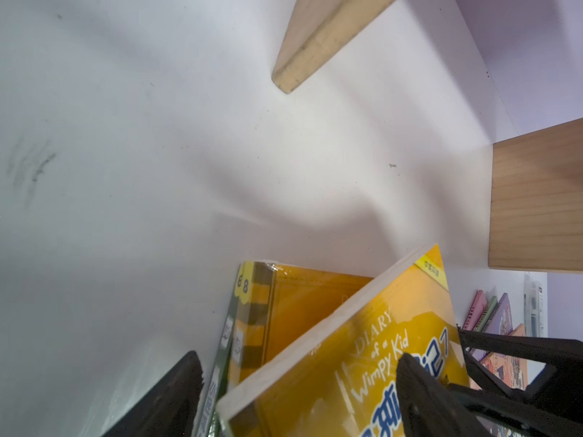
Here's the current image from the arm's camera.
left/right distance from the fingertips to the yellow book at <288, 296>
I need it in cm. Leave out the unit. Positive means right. -0.5
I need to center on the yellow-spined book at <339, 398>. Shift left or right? right
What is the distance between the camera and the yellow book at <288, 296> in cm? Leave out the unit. 12.1
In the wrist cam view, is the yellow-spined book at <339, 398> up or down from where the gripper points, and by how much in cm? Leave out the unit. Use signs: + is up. -1.3
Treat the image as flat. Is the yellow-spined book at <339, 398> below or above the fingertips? below
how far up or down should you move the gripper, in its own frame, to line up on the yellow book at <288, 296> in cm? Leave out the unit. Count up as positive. 0.4
